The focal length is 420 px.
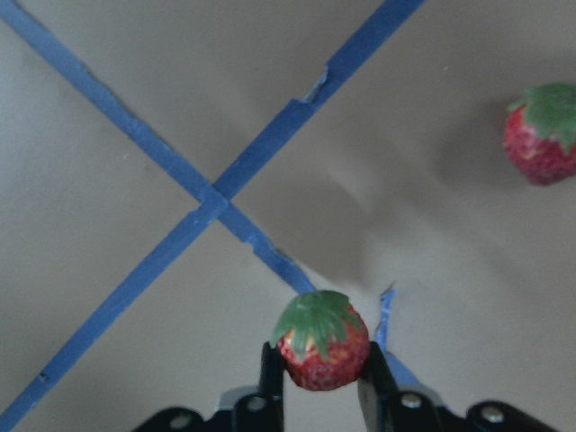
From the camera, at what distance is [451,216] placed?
16.2cm

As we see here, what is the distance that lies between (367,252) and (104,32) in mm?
131

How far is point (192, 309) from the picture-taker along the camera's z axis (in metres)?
0.19

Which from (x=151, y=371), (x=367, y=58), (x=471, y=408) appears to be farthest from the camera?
(x=151, y=371)

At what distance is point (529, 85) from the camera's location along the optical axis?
0.14 metres

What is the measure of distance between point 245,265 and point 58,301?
0.09 m

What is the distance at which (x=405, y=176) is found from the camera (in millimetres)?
159

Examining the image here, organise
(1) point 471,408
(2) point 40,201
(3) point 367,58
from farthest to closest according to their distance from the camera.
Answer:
(2) point 40,201, (3) point 367,58, (1) point 471,408

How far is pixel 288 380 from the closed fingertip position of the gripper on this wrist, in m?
0.04

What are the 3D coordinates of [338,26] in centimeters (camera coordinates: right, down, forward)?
(1.7, -6.7, 14.6)

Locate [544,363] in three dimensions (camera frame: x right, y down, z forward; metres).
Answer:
(0.108, 0.062, 0.176)

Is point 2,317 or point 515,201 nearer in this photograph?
point 515,201

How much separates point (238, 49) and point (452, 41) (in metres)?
0.07

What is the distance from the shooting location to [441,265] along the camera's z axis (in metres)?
0.17

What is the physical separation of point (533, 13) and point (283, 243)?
0.12 meters

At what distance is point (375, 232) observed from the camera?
0.547ft

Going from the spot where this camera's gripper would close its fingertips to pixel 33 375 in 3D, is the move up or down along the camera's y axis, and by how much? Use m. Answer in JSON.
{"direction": "down", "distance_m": 0.022}

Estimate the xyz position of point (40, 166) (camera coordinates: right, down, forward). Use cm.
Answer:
(-10.4, -2.1, 17.4)

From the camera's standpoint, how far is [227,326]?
0.19 m

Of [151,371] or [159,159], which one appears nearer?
[159,159]

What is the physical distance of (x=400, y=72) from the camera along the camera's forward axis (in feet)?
0.49

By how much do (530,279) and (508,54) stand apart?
3.41 inches

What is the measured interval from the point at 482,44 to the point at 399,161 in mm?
48

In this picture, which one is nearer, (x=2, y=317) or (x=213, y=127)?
(x=213, y=127)

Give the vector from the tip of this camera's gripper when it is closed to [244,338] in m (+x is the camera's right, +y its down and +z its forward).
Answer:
(-0.032, -0.003, 0.028)

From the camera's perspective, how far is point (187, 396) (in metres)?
0.20

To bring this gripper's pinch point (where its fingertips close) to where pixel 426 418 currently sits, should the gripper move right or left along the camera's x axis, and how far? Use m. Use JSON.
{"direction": "right", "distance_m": 0.022}
